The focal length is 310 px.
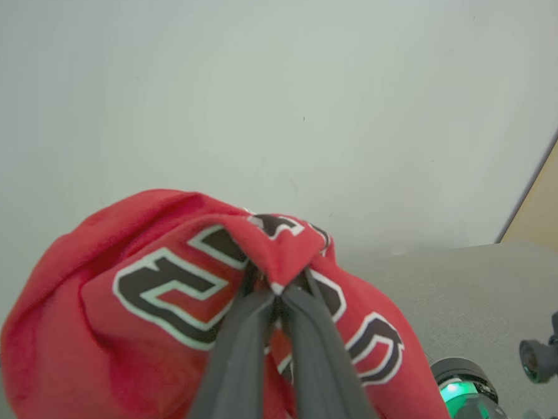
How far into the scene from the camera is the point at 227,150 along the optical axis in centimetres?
66.5

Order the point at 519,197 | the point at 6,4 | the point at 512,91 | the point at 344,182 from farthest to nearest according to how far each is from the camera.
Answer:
the point at 519,197
the point at 512,91
the point at 344,182
the point at 6,4

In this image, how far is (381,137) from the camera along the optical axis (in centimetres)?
87.9

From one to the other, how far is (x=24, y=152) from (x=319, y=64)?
23.35 inches

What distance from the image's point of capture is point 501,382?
0.431 meters

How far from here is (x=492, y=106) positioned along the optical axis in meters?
1.081

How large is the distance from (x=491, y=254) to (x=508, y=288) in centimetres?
16.9

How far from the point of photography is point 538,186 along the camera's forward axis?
141.5 centimetres

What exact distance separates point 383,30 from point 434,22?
180mm

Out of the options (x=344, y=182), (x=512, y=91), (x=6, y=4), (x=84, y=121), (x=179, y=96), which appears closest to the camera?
(x=6, y=4)

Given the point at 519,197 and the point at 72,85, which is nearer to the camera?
the point at 72,85

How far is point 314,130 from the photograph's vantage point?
29.74 inches

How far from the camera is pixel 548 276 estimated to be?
732 millimetres

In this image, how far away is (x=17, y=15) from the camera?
41.6 centimetres

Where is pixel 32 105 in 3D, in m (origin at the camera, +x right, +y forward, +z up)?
(-0.389, 0.465, 0.166)

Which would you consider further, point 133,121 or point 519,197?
point 519,197

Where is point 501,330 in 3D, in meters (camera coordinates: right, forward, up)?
(0.392, 0.525, -0.214)

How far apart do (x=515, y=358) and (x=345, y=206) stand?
0.546 metres

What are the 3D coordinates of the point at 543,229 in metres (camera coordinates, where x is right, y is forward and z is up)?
(1.207, 1.382, -0.092)

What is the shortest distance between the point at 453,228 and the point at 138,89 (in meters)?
1.294

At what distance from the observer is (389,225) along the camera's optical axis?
1.073m

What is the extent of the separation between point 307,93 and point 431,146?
522mm

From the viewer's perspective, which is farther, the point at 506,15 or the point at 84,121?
the point at 506,15
